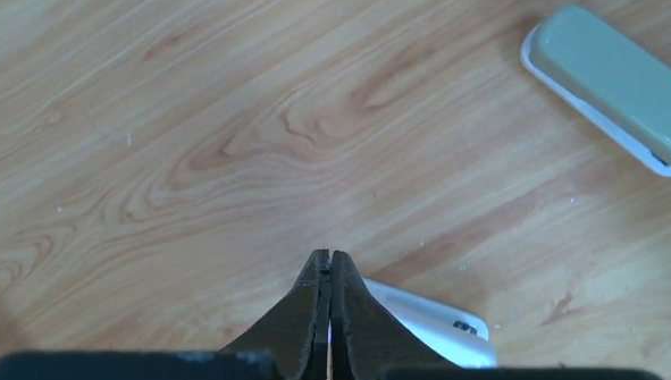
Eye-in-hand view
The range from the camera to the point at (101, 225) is two hundred ninety-seven millimetres.
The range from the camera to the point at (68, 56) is two hundred eighty-four millimetres.
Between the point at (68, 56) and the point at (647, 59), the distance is two hundred ninety-nine millimetres.
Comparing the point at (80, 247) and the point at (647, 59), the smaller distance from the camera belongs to the point at (647, 59).
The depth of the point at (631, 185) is two hundred sixty-one millimetres.
